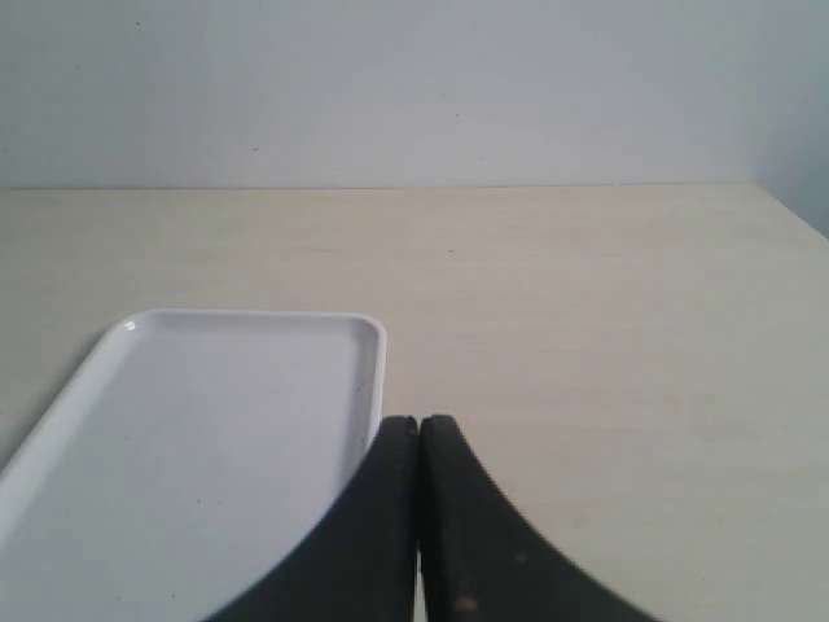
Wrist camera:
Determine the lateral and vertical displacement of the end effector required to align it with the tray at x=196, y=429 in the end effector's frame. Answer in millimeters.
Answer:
left 127 mm, then down 139 mm
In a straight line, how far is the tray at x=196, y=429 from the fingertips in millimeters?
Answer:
296 mm
